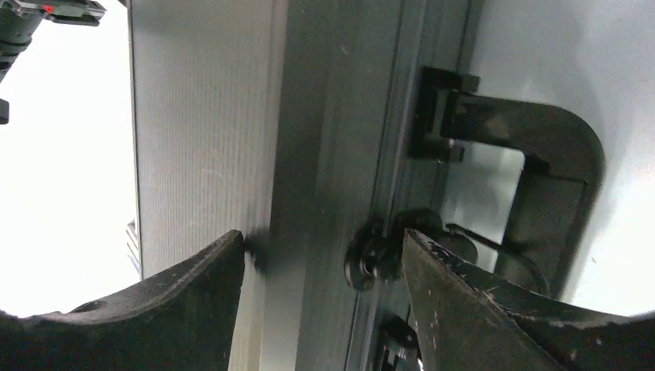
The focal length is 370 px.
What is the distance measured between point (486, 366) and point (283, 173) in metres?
0.079

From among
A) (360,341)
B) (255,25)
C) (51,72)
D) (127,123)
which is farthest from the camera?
(127,123)

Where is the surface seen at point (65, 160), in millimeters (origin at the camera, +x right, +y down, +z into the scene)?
(-469, -44, 651)

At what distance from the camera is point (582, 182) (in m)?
0.134

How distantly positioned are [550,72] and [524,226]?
2.50 inches

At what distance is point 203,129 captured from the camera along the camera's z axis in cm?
16.3

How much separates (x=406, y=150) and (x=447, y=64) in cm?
4.1

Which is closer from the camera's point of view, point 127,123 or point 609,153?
point 609,153

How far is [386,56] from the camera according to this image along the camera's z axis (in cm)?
12.9

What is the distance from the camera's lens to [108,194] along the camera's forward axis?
0.719 m

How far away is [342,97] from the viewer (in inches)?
4.74

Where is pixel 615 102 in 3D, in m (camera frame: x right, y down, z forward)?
(0.105, -0.030, 0.135)

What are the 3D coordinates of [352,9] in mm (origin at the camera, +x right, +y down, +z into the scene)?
(8, -54, 113)

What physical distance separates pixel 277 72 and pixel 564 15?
0.381 ft

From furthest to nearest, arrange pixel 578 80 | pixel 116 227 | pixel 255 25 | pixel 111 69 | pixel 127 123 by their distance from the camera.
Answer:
1. pixel 116 227
2. pixel 127 123
3. pixel 111 69
4. pixel 578 80
5. pixel 255 25

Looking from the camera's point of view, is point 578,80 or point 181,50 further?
point 181,50

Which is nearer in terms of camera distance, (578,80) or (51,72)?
(578,80)

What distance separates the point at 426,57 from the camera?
144mm

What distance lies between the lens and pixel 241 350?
15.5cm

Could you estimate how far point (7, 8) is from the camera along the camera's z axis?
22.9 centimetres

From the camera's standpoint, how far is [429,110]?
14.9cm

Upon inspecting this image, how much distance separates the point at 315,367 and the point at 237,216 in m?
0.069

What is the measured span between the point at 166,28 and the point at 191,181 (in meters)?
0.082
